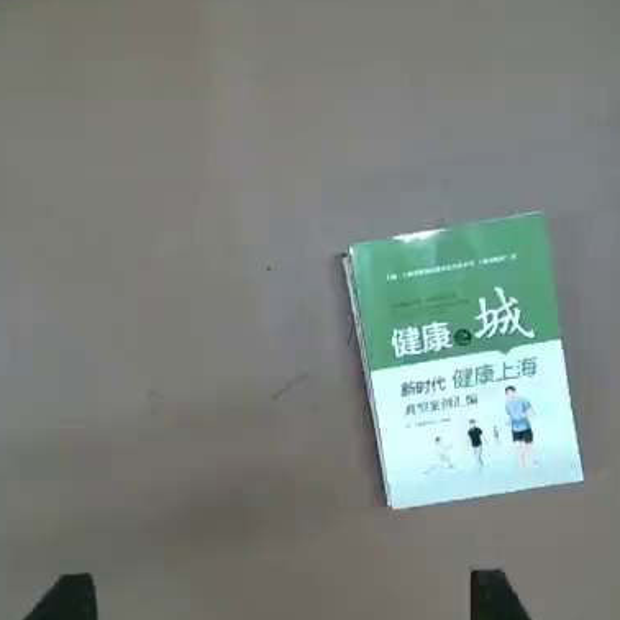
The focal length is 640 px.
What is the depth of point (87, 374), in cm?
60.4
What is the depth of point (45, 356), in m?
0.603
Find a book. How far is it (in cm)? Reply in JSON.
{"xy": [455, 309], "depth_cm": 55.7}
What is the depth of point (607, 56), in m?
0.589
